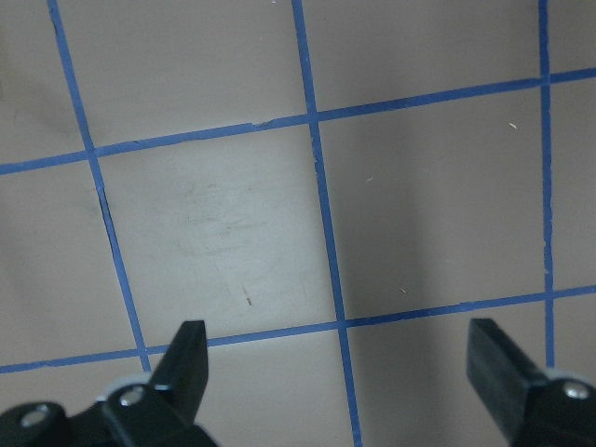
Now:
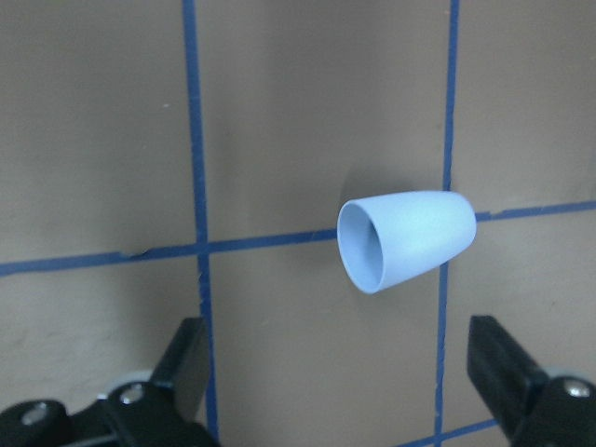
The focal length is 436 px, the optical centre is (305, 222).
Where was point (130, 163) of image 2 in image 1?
[253, 50]
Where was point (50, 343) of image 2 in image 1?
[210, 193]
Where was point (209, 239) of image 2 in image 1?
[318, 110]
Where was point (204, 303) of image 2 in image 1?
[318, 162]
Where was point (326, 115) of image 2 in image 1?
out of view
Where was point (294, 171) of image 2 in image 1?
[386, 43]
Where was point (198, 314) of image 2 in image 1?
[314, 171]
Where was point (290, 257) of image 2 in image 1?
[387, 121]
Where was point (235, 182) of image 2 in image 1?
[335, 58]
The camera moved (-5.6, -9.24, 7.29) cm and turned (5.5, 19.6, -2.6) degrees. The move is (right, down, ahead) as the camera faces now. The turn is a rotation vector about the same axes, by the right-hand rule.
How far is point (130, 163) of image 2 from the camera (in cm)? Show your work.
Match in image 1: (253, 50)
Lens distortion: small
With the camera's turn undone = (253, 50) rotated by (-5.5, -19.6, 2.6) degrees = (101, 76)
Shift in y = 76 - 163 = -87 px
Pixels from centre = 76 - 222 = -146 px
Depth = (focal length × move down - pixels from centre × move ahead) / shift = (436 × (-9.24) - (-146) × 7.29) / (-87) = (-4028.64 - (-1064.34)) / (-87) = -2964.3 / (-87) = 34.1 cm
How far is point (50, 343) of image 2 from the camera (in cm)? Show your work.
Match in image 1: (210, 193)
Lens distortion: small
With the camera's turn undone = (210, 193) rotated by (-5.5, -19.6, 2.6) degrees = (35, 225)
Shift in y = 225 - 343 = -118 px
Pixels from centre = 225 - 222 = 3 px
Depth = (focal length × move down - pixels from centre × move ahead) / shift = (436 × (-9.24) - 3 × 7.29) / (-118) = (-4028.64 - 21.87) / (-118) = -4050.51 / (-118) = 34.3 cm
